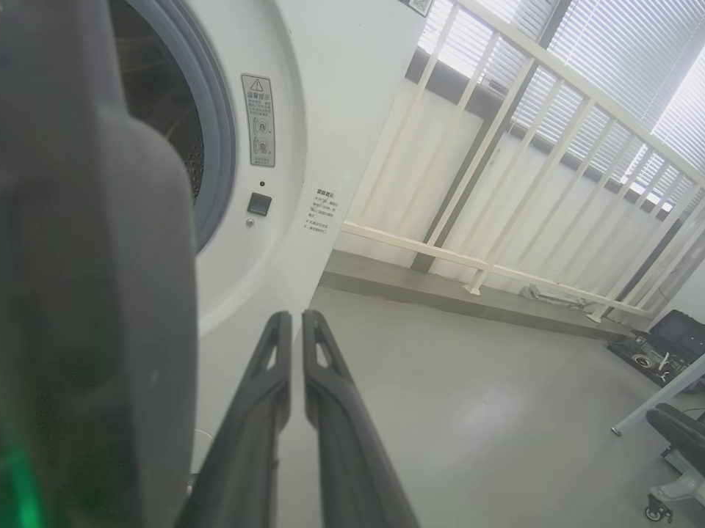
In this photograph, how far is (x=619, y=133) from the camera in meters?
1.877

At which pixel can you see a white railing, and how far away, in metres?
(497, 147), 1.659 metres

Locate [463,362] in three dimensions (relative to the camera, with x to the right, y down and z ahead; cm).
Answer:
(39.9, 36.1, 133.8)

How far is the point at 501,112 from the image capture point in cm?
155.9

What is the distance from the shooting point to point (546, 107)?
1645 mm

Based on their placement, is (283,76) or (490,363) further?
(490,363)

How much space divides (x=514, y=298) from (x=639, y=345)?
108.8cm

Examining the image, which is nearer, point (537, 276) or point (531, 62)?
point (531, 62)

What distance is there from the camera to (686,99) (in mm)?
2108

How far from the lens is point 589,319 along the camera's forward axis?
2434 millimetres

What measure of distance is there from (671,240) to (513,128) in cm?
166.8

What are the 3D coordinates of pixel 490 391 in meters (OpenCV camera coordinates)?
(0.449, 0.423, 1.216)

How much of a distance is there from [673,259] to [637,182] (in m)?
0.893

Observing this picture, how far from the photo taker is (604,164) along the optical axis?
6.385ft

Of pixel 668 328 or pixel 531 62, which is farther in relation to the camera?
pixel 668 328

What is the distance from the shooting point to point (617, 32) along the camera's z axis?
5.752ft

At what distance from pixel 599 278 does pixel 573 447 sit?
5.277 feet

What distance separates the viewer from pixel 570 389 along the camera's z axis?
60.36 inches
